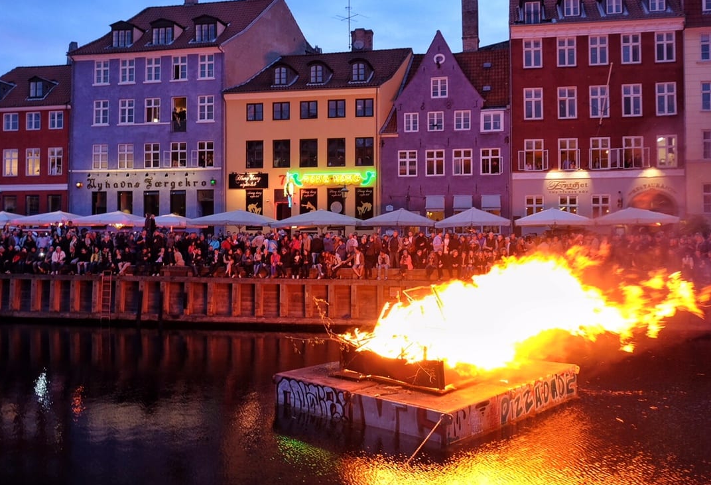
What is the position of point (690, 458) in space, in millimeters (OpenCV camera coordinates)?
(7560, 4865, 16219)

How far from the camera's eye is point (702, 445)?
16958mm

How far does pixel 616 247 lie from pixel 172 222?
25.6 m

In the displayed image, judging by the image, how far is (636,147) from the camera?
50.4m

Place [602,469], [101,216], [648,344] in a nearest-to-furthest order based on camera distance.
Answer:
[602,469], [648,344], [101,216]

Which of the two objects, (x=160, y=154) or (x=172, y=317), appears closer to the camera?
(x=172, y=317)

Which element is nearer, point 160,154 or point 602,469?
point 602,469

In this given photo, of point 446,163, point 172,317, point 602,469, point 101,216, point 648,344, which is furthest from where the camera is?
point 446,163

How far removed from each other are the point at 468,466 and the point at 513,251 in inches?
746

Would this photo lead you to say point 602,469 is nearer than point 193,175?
Yes

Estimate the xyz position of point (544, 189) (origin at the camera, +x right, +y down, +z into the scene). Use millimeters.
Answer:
(13583, -3799, 51500)

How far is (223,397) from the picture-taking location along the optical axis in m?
22.1

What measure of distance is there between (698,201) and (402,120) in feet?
70.8

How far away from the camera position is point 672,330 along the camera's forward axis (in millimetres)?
30590

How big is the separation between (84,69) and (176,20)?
29.5 feet

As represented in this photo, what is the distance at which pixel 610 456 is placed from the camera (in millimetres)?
16325

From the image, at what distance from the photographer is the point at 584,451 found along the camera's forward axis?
1650 centimetres

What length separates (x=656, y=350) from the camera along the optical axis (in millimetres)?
27877

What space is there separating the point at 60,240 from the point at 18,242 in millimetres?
3506

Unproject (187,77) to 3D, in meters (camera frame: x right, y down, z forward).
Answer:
(-13.93, -13.72, 59.55)

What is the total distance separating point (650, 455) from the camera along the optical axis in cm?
1639

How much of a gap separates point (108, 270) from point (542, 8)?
35931 millimetres

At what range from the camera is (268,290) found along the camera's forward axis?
1384 inches
